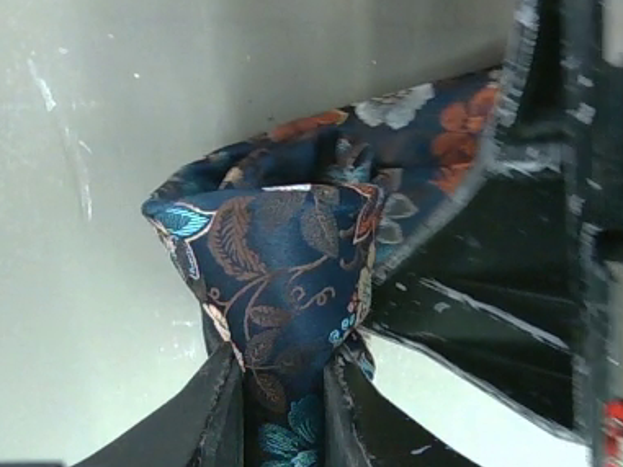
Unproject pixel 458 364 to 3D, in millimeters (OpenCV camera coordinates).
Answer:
(38, 34, 166)

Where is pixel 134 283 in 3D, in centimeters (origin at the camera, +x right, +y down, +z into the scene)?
(-5.9, 1.7, 21.1)

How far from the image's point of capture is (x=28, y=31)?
186 mm

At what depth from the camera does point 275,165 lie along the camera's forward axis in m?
0.180

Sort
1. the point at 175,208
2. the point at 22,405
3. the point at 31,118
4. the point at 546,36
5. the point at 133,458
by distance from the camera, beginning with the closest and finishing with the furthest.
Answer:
the point at 133,458 < the point at 546,36 < the point at 175,208 < the point at 31,118 < the point at 22,405

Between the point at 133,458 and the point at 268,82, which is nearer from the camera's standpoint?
the point at 133,458

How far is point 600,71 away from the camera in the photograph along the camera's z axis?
0.334 ft

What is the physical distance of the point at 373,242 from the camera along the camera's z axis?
0.452ft

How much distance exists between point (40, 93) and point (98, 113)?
0.059 ft

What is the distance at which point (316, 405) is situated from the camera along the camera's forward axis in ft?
0.425

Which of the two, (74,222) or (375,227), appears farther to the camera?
(74,222)

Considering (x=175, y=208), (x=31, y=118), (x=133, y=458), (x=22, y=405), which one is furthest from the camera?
(x=22, y=405)

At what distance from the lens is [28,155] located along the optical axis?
195 mm

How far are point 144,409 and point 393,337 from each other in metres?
0.098

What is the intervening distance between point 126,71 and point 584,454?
235 millimetres

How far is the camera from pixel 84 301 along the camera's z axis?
0.687ft

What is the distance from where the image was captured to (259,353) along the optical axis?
126mm

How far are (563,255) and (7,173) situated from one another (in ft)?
0.525

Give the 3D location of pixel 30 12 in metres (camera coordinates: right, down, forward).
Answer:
(-0.082, -0.064, 0.185)

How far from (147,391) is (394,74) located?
0.451 feet

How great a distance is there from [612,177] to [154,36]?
0.139 meters

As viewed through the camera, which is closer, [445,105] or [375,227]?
[375,227]

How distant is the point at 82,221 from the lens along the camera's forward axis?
20.3 centimetres
